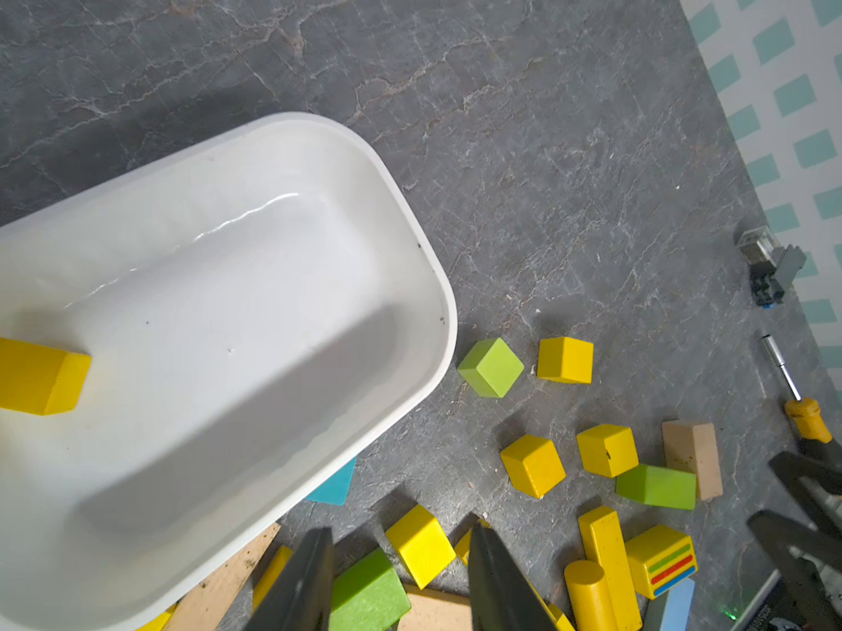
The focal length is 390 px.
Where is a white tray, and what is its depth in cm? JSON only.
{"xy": [241, 276], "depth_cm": 24.6}
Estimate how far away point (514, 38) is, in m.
0.346
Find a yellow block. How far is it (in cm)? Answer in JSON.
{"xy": [31, 376], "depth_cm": 18.4}
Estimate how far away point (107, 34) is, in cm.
23.7
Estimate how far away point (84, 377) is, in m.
0.211
